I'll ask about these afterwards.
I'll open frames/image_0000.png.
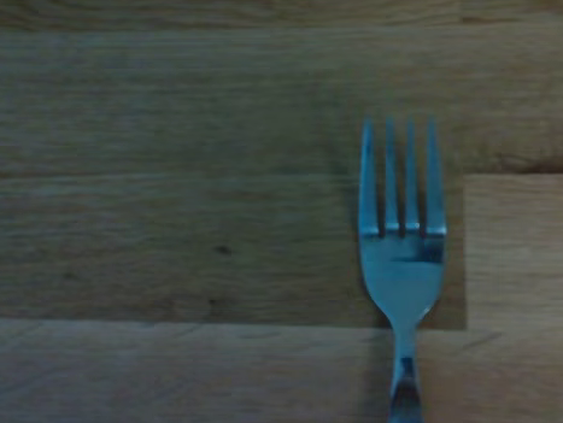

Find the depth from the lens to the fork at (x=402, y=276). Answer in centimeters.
23.3 cm.
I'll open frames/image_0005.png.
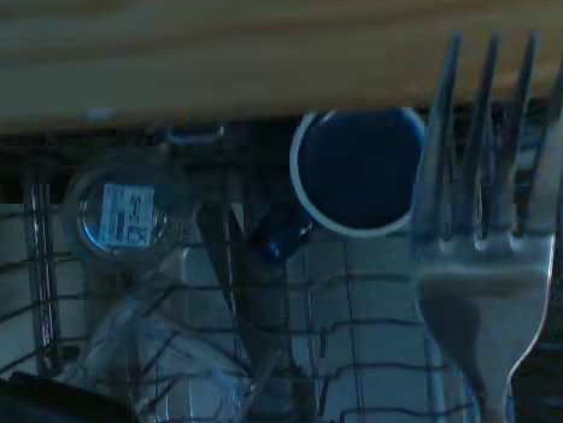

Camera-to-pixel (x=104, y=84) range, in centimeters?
About 24.0 cm from the camera.
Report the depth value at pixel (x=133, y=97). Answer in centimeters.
Pixel (x=133, y=97) sits about 23.9 cm away.
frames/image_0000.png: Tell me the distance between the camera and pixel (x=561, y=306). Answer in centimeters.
Looks like 23.1 cm.
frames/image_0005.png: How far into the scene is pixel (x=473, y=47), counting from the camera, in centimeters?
Maybe 22.9 cm.
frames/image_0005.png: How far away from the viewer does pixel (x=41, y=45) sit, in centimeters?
The depth is 24.1 cm.
